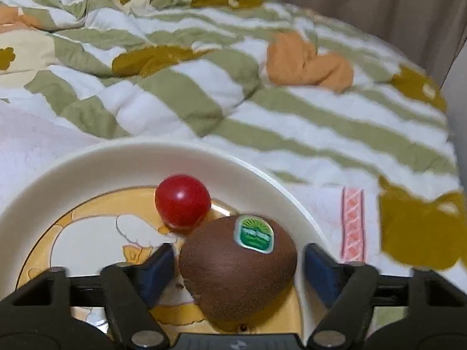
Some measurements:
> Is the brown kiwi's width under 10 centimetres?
Yes
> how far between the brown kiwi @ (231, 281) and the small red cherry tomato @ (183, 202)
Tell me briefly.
Best guess: 6.2 centimetres.
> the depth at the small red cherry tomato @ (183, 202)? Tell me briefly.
That's 16.9 centimetres.
